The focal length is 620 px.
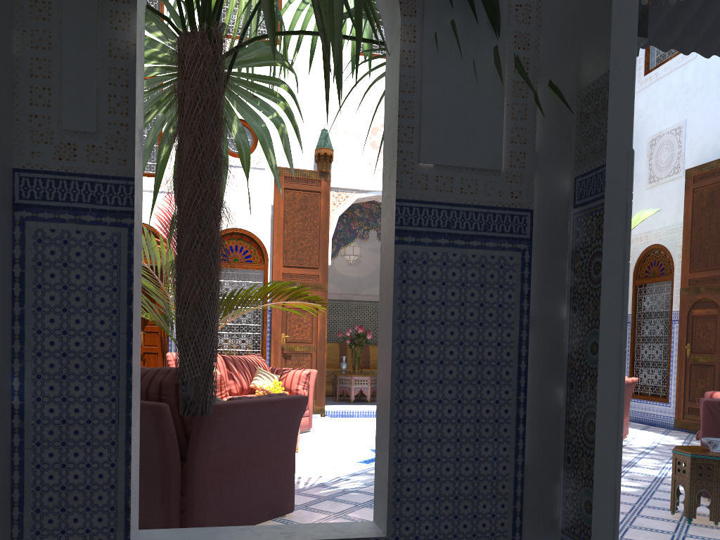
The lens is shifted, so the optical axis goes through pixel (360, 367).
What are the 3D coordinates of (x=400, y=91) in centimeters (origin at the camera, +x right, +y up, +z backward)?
(12, 79, -176)

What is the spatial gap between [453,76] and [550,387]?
3.17 ft

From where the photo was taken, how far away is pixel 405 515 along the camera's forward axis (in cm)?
181

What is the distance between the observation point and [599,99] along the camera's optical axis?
1.77m

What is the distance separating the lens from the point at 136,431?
1570 millimetres

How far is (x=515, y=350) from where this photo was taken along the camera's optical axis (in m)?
1.87

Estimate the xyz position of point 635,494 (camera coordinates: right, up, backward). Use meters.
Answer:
(1.49, -0.69, -3.34)

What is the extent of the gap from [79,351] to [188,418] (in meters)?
0.74

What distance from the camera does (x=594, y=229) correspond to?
5.83ft

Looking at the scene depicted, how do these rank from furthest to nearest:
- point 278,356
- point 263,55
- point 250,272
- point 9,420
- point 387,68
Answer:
point 250,272 > point 278,356 > point 263,55 > point 387,68 > point 9,420

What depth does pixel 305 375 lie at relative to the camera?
17.5 ft

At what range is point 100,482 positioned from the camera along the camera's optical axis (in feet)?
5.33

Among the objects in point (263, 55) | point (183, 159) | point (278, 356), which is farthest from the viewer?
point (278, 356)

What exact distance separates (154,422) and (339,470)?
5.79 feet

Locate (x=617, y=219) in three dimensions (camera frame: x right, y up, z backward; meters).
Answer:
(0.67, 0.38, -1.60)

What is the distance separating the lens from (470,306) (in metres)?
1.83

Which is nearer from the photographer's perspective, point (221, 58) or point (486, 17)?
point (486, 17)

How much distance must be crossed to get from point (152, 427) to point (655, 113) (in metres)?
6.46

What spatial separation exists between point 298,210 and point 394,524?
4.91 metres

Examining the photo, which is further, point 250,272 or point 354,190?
point 250,272

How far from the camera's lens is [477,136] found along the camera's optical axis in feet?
5.92

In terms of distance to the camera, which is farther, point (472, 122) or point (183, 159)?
point (183, 159)

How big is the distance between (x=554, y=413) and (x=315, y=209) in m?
4.80
